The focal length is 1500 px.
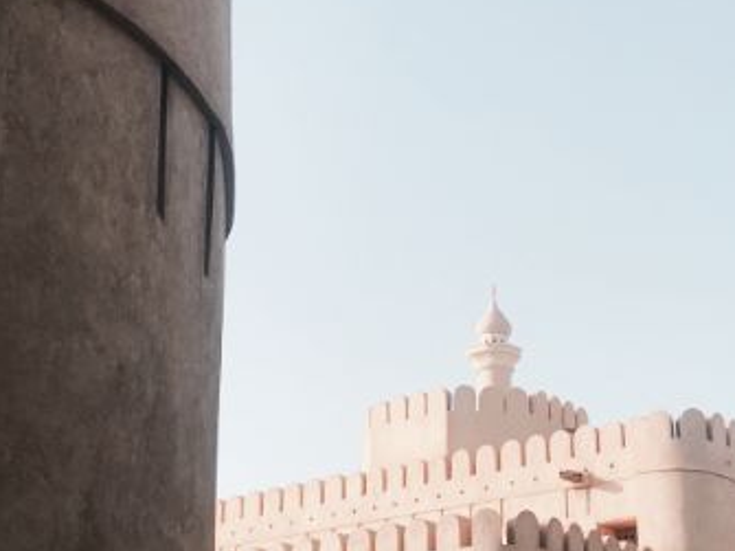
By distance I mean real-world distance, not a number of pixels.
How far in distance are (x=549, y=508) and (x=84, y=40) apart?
51.4 ft

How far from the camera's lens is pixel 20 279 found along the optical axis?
20.4ft

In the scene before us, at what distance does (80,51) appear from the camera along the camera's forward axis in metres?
6.85

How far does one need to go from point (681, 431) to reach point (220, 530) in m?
8.77

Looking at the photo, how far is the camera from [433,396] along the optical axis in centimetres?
2578

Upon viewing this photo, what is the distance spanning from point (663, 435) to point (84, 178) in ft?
49.9

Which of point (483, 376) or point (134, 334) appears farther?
point (483, 376)

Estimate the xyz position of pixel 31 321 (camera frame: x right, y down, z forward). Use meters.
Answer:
(-1.35, 0.19, 6.21)

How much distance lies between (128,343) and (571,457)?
51.2 feet

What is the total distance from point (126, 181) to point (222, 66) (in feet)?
4.89

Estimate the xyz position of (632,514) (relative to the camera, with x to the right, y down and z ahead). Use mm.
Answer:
(3713, 3344, 20683)

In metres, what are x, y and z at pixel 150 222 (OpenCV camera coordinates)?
(-1.00, -0.24, 7.13)

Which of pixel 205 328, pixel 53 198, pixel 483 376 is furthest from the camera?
pixel 483 376

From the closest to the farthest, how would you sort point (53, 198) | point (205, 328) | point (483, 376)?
point (53, 198)
point (205, 328)
point (483, 376)

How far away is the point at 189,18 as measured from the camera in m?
7.81

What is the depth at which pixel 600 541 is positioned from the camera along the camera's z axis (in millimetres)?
18852

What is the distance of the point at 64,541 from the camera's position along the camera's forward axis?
612 centimetres

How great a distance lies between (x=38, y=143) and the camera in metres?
6.48

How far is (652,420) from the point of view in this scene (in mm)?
20849

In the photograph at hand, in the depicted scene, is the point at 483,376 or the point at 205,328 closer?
the point at 205,328

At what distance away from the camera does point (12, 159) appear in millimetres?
6328

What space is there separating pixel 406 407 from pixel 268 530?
3269 mm
